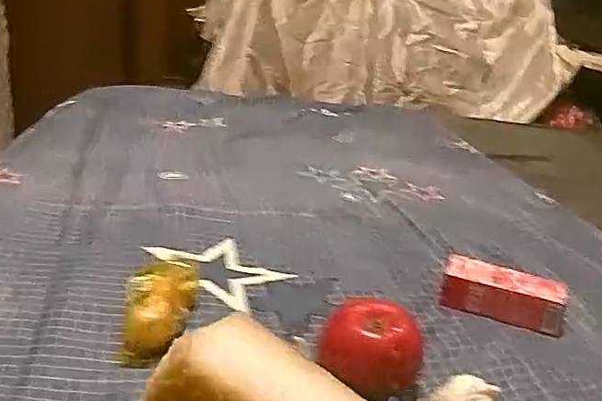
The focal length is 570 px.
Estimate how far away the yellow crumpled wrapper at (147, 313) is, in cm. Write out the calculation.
Real size ≈ 4.6 cm
Endpoints: (123, 311), (186, 318)
Size in pixels = √((186 − 123)² + (318 − 311)²) = 63 px
Depth = focal length × real size ÷ size in pixels = 570 × 4.6 ÷ 63 = 41.6 cm
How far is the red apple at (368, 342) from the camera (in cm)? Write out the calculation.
Real size ≈ 7.4 cm
Endpoints: (329, 316), (418, 375)
Size in pixels = √((418 − 329)² + (375 − 316)²) = 107 px
Depth = focal length × real size ÷ size in pixels = 570 × 7.4 ÷ 107 = 39.4 cm
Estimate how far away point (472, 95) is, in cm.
155.8
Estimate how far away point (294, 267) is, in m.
0.556
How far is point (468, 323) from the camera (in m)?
0.501
